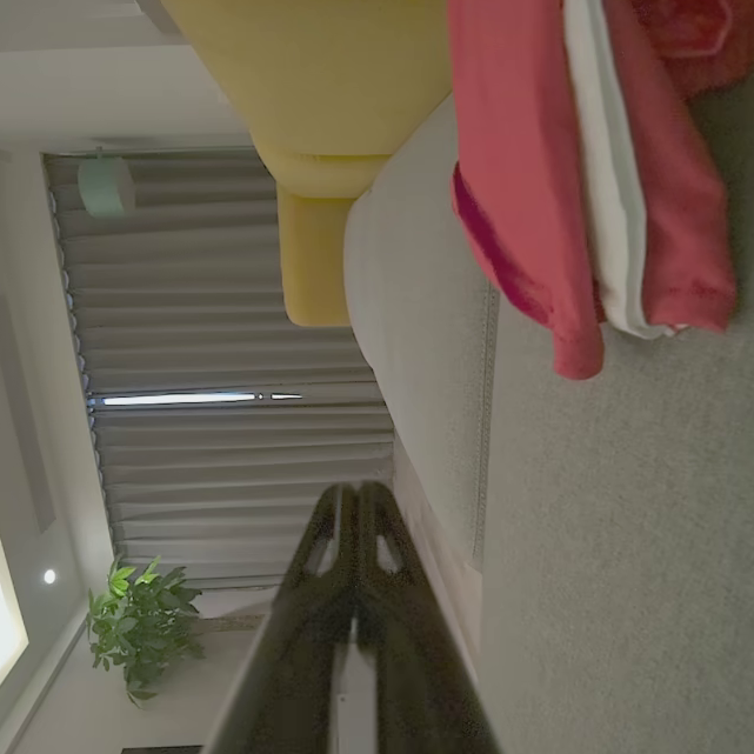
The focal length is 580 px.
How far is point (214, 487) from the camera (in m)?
4.038
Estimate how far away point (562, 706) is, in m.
0.270
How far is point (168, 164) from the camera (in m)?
3.296
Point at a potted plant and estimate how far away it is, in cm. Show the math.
Position in the image: (145, 627)
Opposite edges: (140, 570), (148, 698)
Size in the image = √((148 - 140)² + (698 - 570)²) = 128 px
Real size ≈ 74.9 cm
Distance = focal length · real size / size in the image = 580 · 74.9 / 128 = 339.4 cm
